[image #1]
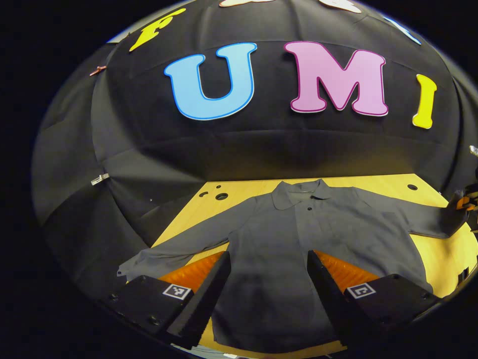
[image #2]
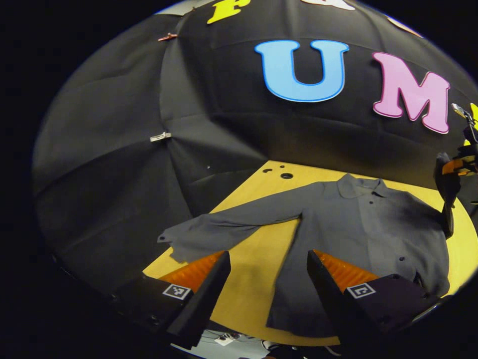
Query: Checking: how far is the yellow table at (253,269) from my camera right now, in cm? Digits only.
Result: 26.5
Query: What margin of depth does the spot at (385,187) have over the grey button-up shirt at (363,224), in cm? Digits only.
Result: 13.0
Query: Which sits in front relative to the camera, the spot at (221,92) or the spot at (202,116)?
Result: spot at (221,92)
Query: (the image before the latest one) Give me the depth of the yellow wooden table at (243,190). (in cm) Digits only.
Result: 66.3
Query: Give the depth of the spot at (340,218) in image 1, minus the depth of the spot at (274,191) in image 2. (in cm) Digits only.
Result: -17.7
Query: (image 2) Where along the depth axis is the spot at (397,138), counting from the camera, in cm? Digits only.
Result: 34.2
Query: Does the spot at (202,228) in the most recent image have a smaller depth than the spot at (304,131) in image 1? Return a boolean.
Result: true
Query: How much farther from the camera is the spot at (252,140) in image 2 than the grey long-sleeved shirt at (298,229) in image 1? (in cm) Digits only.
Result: 35.5
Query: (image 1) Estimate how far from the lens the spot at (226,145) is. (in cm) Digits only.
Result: 59.4
